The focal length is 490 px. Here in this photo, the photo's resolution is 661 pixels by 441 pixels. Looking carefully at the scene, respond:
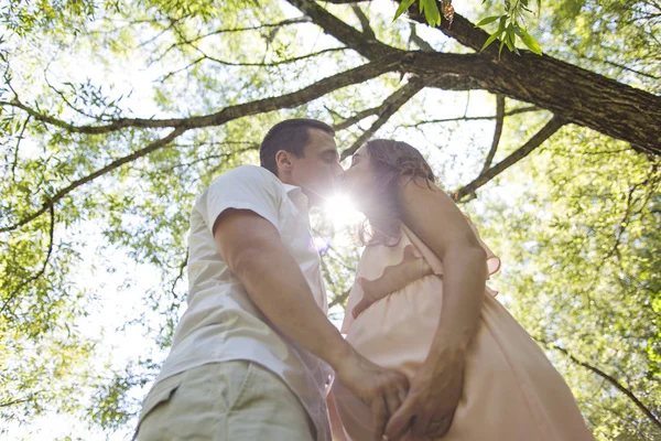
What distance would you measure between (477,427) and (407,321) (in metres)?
0.33

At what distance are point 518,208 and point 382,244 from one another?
7.22 m

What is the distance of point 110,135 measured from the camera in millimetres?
5398

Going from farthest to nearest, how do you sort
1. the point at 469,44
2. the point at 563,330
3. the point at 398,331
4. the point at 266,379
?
the point at 563,330, the point at 469,44, the point at 398,331, the point at 266,379

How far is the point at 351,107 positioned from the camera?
673 cm

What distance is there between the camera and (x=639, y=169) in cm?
612

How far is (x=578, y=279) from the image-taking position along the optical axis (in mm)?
6918

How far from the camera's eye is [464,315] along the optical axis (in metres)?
1.30

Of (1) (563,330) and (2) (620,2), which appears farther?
(1) (563,330)

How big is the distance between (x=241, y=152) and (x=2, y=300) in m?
3.20

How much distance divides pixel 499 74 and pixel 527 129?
544 cm

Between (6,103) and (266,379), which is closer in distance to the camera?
(266,379)

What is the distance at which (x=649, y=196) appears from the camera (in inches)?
194

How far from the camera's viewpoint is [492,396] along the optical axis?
1.24m

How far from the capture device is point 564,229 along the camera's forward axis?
689 cm

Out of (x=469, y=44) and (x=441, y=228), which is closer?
(x=441, y=228)

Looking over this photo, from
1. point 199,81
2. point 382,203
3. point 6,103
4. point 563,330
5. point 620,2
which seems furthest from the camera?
point 563,330

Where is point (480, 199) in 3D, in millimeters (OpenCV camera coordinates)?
(2403, -343, 7809)

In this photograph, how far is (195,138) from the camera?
22.5ft

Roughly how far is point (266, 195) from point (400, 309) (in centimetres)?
56

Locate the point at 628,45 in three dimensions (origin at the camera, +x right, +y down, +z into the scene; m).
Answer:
(3.80, -2.23, 6.23)

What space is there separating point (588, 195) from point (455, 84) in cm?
378

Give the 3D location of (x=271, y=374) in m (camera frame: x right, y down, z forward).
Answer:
(-0.14, 0.37, 1.19)
